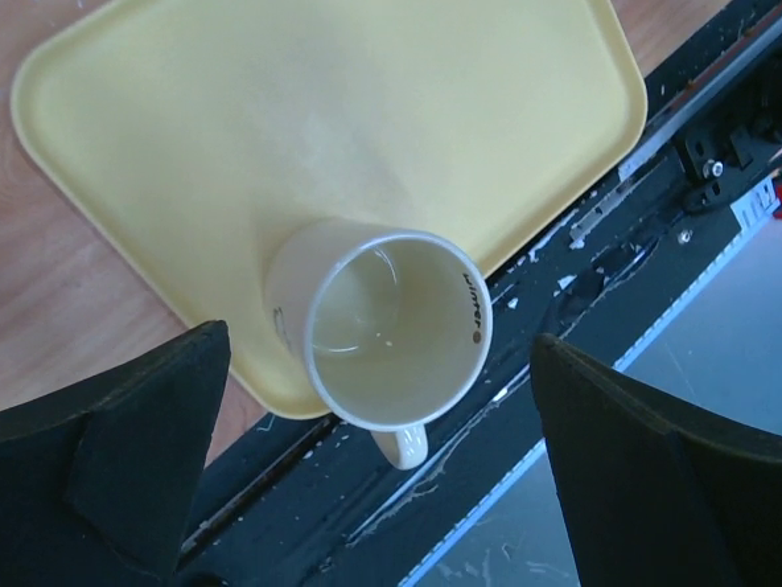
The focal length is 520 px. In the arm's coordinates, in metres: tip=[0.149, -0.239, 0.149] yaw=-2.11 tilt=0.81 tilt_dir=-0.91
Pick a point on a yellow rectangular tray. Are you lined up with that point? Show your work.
Yellow rectangular tray: at (255, 94)
Spot straight below the gripper: (287, 275)
Error right in the picture: about -0.017 m
Error up in the picture: about 0.092 m
Picture right, in the arm's axes = (cos(yaw), sin(yaw)) = (cos(-2.11), sin(-2.11)) = (-0.513, -0.858)
Picture up, in the arm's axes = (-sin(yaw), cos(yaw)) = (0.858, -0.513)
Move = error right * picture right + error up * picture up = -0.017 * (-0.513, -0.858) + 0.092 * (0.858, -0.513) = (0.088, -0.033) m
New position = tip + move = (0.149, -0.239) + (0.088, -0.033) = (0.237, -0.272) m
Length of the move = sqrt(0.088^2 + (-0.033)^2) = 0.094 m
Lined up (within 0.02 m)? 0.094 >= 0.02, so no
